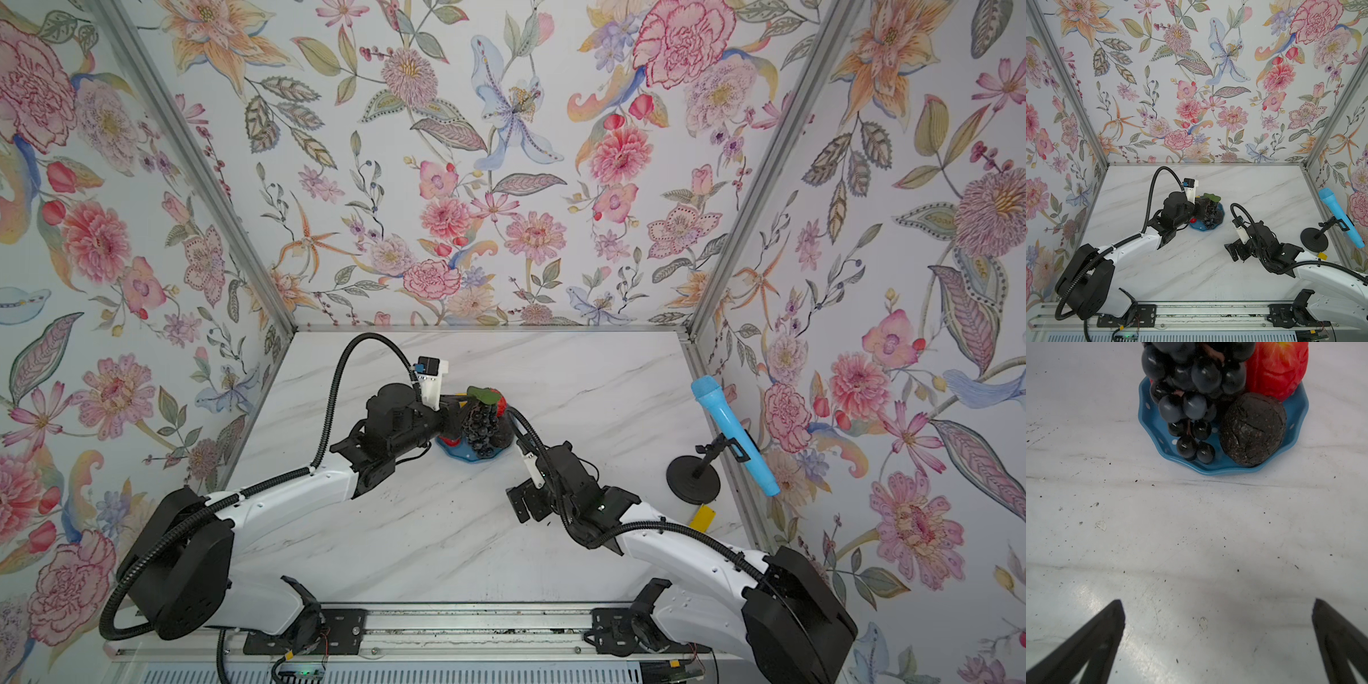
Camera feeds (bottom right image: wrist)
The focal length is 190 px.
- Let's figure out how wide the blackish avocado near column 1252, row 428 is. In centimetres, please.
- 5.8cm.
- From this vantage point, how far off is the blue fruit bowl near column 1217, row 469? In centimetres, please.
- 20.3cm.
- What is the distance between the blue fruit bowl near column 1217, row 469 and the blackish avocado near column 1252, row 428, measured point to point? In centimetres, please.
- 5.7cm.
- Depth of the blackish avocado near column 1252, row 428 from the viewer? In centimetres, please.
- 16.1cm.
